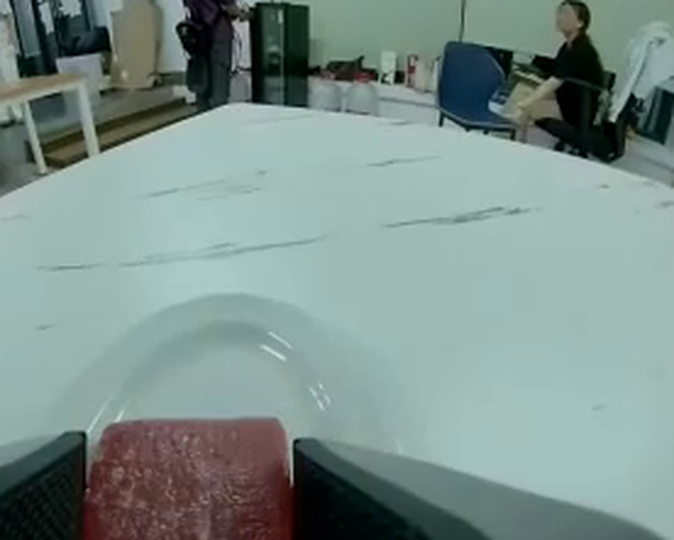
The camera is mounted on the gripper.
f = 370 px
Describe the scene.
A gripper with dark jaws holds a reddish block over a pale plate on a white, marble-patterned table. Behind the table is a room with a blue chair, a person sitting at the right and another person standing near a tall black cabinet. A wooden table leg and some cluttered items are also visible in the background.

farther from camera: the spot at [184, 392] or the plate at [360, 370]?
It's the plate at [360, 370].

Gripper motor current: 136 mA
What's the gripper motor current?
136 mA

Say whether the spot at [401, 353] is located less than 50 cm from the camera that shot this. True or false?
true

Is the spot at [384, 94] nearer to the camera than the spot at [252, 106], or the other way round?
The spot at [252, 106] is in front.

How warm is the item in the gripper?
A photo can't show its temperature.

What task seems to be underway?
The gripper seems to be picking up a reddish block from a plate or placing it there.

